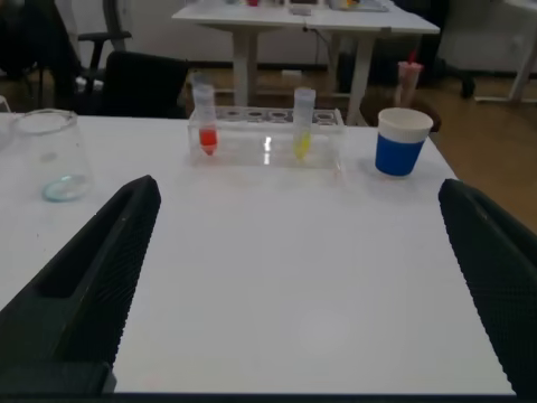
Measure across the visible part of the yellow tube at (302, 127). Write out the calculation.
True span ≈ 11.1 cm
Opposite edges: (300, 159), (305, 87)
Apparent span = √((305 - 300)² + (159 - 87)²) = 72 px
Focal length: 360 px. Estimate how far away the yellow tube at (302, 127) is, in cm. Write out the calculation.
Distance from the camera = focal length · true span / apparent span = 360 · 11.1 / 72 = 55.5 cm
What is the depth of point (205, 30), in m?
3.21
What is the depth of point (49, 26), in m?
1.24
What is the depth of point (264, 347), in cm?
33.8
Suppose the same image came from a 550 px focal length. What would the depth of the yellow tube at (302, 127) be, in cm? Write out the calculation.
Distance from the camera = focal length · true span / apparent span = 550 · 11.1 / 72 = 84.8 cm
